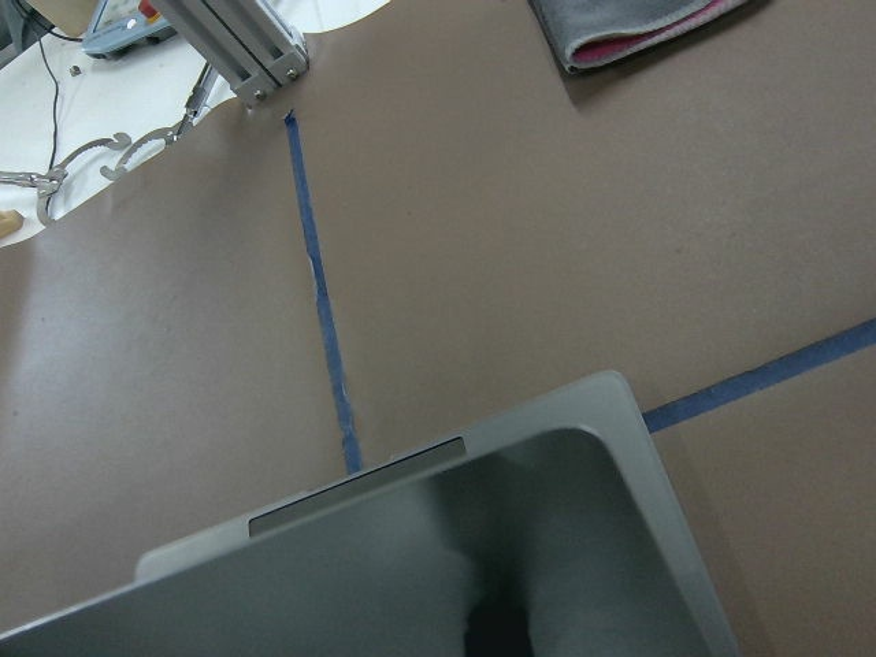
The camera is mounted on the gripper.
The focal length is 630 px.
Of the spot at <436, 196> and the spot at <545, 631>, the spot at <545, 631> is higher.
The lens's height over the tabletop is 29.3 cm.
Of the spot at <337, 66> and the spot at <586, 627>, the spot at <586, 627> is higher.
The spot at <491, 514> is 12.3 cm above the tabletop.
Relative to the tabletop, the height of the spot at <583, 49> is 1.8 cm.
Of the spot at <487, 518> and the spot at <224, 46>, the spot at <487, 518> is higher.
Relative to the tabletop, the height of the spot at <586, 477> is 12.1 cm.
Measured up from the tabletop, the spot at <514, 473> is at 12.2 cm.
